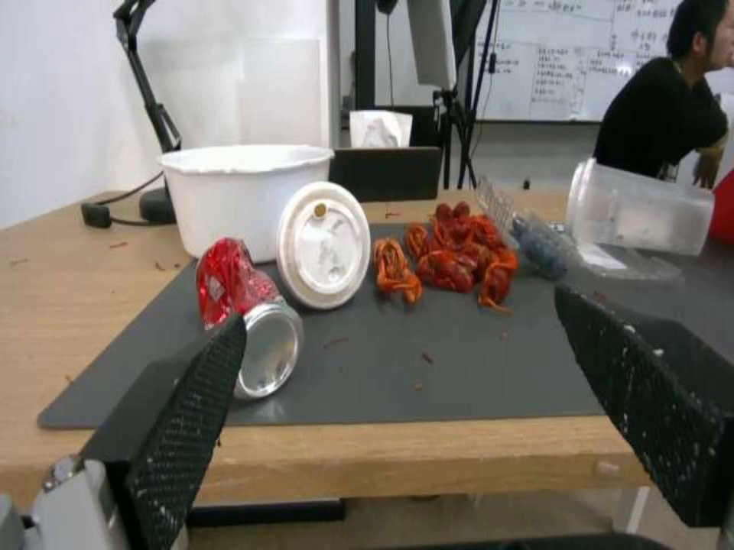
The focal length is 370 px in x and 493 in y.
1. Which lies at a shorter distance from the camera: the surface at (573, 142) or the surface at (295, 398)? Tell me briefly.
The surface at (295, 398).
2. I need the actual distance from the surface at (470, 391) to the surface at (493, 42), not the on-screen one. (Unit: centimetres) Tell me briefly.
Just about 254cm.
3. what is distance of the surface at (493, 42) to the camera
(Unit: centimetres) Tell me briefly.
238cm from the camera.
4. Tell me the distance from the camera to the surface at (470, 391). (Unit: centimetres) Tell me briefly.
The camera is 26cm from the surface at (470, 391).
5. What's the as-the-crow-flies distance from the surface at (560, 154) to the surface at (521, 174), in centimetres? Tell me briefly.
About 31cm, straight-line.
